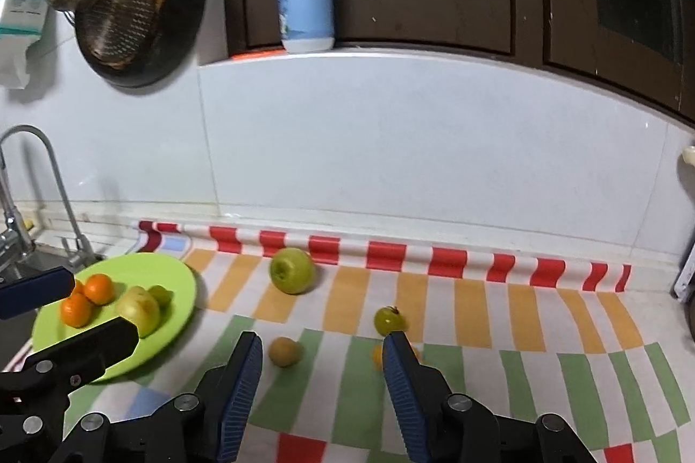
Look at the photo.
camera range to the orange fruit near (x=97, y=287) = 0.33m
width of the green apple near (x=291, y=267) = 0.05m
the green apple near (x=291, y=267) distance to camera = 0.34m
